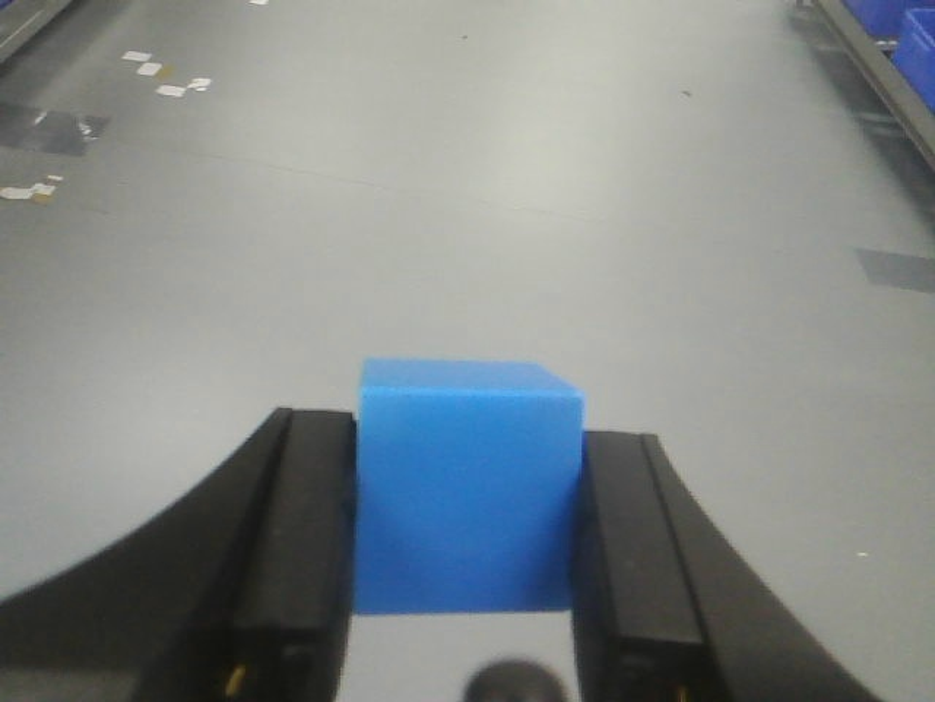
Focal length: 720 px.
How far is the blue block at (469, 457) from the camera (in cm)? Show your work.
Actual size ≈ 4.1 cm
Edge pixels: (466, 611), (472, 361)
Size in pixels = √((472 − 466)² + (611 − 361)²) = 250 px
Distance = focal length × actual size / size in pixels = 720 × 4.1 / 250 = 11.8 cm
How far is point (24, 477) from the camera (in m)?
1.146
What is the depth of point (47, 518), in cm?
114.3
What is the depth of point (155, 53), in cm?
252.5
